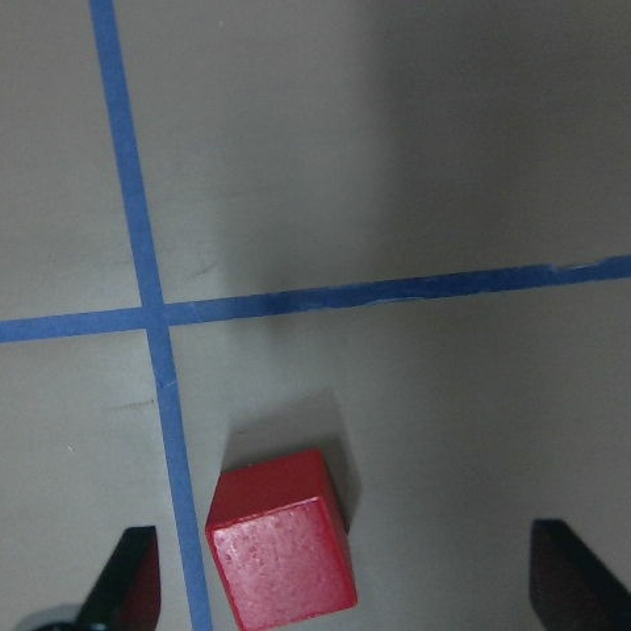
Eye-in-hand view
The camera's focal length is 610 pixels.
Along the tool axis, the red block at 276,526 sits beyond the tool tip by 6.5 centimetres.
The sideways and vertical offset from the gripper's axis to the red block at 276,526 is 1.8 centimetres left and 2.8 centimetres down.
